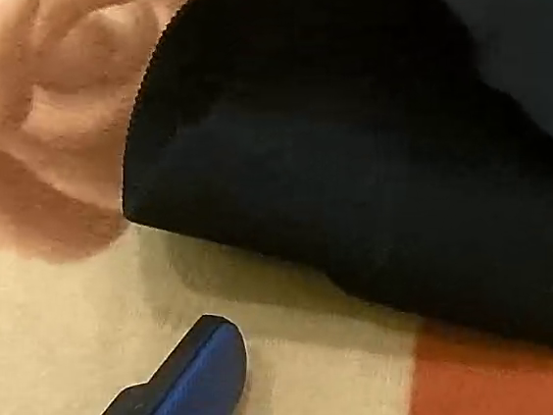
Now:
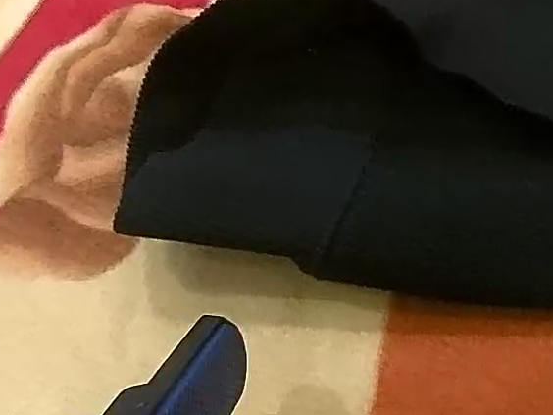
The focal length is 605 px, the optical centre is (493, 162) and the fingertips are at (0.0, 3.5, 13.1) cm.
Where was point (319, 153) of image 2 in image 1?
[357, 156]
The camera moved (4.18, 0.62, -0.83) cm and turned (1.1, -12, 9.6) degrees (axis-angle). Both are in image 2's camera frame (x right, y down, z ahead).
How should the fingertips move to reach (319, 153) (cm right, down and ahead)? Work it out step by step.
In image 1: (357, 156)
Lens distortion: small
Without the rotation = (357, 156) rotated by (-1.1, 12, -9.6) degrees = (487, 179)
Disparity in x = 487 − 319 = 168 px
Pixels from centre = 487 − 493 = -6 px
Depth = (focal length × move right − pixels from centre × move ahead) ÷ disparity = (605 × 4.18 − (-6) × (-0.83)) ÷ 168 = (2528.9 − 4.98) ÷ 168 = 2523.92 ÷ 168 = 15.0 cm
Right of the camera ≈ -4.5 cm
Down from the camera ≈ -0.2 cm
Offset = (right, down, depth) − fingertips = (-4.5, -0.2, 15.0) − (0.0, 3.5, 13.1) = (-4.5, -3.7, 1.9) cm
Between the fingers? no
